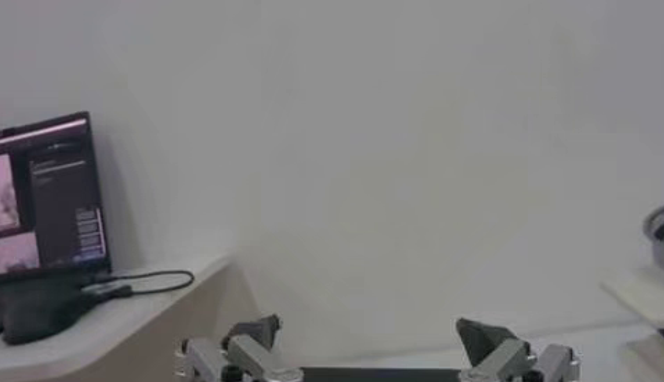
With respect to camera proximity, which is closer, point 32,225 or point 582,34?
point 582,34

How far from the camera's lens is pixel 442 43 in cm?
63.0

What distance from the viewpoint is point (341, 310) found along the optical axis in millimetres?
696

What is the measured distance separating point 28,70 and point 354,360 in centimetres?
69.8

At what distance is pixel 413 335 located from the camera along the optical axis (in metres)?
0.68

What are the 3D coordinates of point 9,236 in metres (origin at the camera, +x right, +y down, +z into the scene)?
(-0.514, 0.074, 0.743)

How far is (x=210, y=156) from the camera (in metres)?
0.71

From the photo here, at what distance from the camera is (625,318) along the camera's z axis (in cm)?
60.1

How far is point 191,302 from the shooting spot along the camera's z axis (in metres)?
0.74

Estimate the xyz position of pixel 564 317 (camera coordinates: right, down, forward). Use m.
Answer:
(0.332, 0.180, 0.626)

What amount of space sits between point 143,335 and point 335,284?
34.6cm

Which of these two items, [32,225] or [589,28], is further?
[32,225]

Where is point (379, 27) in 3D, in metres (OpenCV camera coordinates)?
(0.067, -0.227, 0.645)

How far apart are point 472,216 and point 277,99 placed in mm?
331

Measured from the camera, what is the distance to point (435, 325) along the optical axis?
2.189ft

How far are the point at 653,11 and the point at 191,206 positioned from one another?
698mm

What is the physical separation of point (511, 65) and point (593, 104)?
120mm

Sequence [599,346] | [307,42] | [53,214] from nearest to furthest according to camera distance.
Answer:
[599,346] < [307,42] < [53,214]

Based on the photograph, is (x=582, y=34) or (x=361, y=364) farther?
(x=361, y=364)

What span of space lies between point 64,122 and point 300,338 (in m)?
0.49

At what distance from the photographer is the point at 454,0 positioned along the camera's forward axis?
0.62 m

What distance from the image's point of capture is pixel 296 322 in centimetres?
71.3

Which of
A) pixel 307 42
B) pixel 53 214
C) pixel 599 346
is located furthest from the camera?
pixel 53 214
